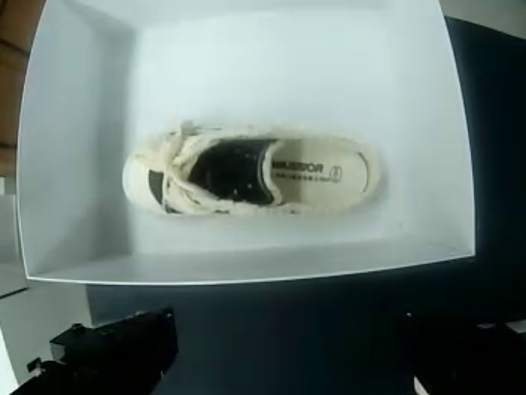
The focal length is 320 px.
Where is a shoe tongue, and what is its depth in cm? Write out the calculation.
Location: (233, 169)
Edge pixels: (234, 139), (234, 200)
Size in the image = 200 − 139 = 61 px
Real size ≈ 5.5 cm
Depth = focal length × real size / size in the image = 320 × 5.5 / 61 = 28.9 cm
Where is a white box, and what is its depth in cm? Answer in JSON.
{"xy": [309, 29], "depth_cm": 33.9}
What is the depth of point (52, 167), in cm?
25.3
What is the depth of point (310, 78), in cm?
34.0
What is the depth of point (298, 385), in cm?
34.3
